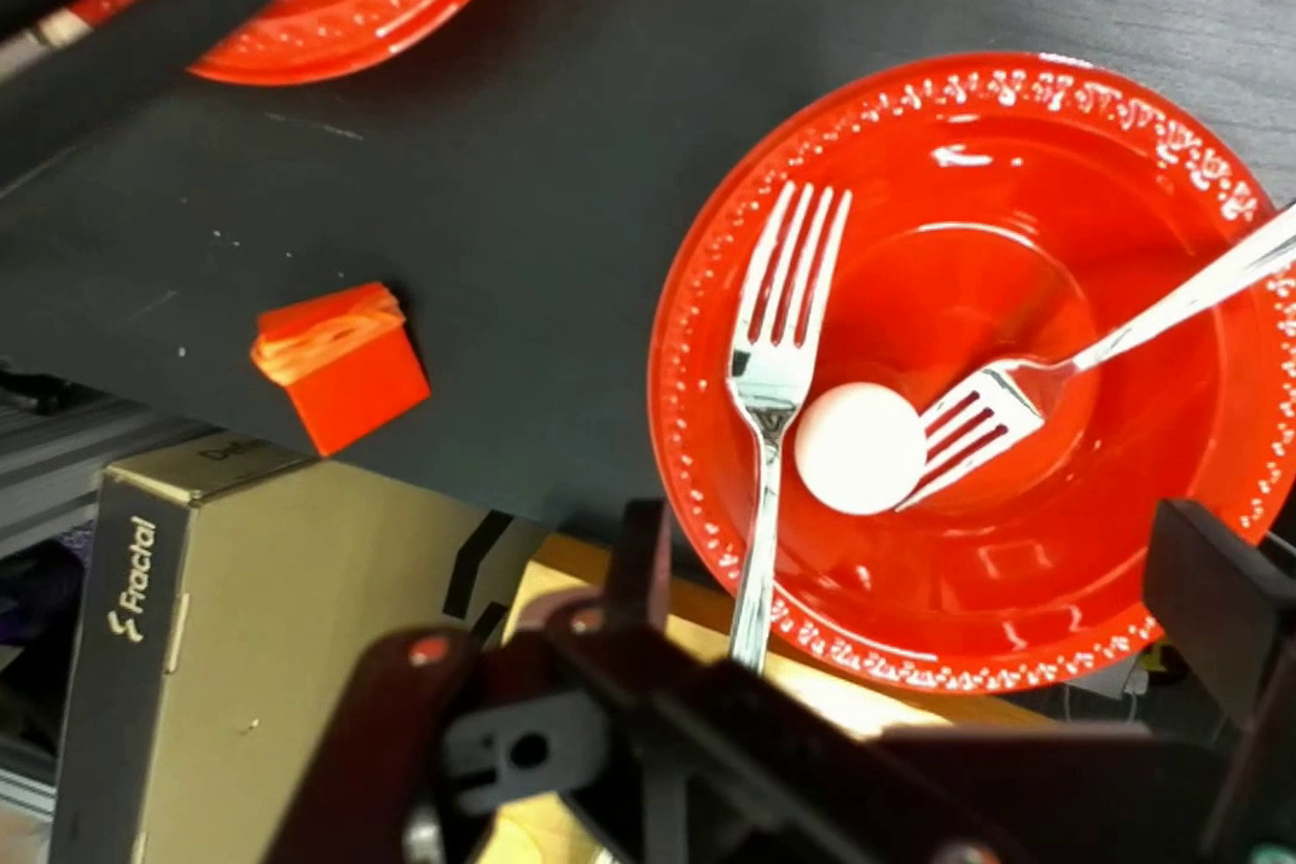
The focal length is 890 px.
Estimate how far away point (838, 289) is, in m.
0.272
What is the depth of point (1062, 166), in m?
0.235
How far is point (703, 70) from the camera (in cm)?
26.9
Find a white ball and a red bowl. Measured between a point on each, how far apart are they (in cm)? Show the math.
White ball: pixel (862, 448), depth ≈ 26.7 cm
Red bowl: pixel (1119, 235), depth ≈ 24.6 cm
Offset in the image plane ≈ 9.0 cm
Depth offset = 26.7 - 24.6 = 2.1 cm
Total distance = √(offset in the image plane² + depth offset²) = √(9.0² + 2.1²) = 9.2 cm
